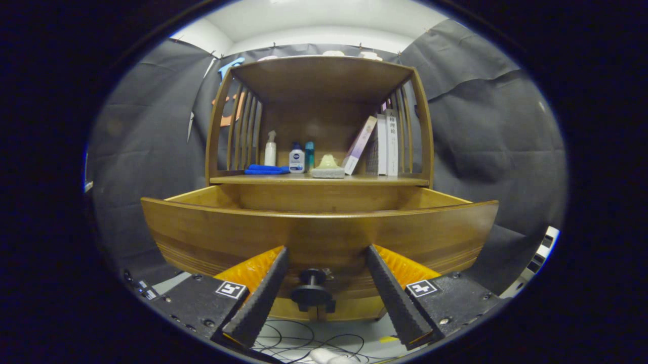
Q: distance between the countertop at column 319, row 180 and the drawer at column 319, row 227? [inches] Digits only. 7.6
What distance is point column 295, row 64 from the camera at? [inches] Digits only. 13.3
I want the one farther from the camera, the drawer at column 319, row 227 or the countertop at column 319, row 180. countertop
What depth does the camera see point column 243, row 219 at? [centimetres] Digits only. 13.6
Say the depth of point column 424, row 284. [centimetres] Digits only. 6.2
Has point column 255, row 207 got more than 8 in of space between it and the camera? yes
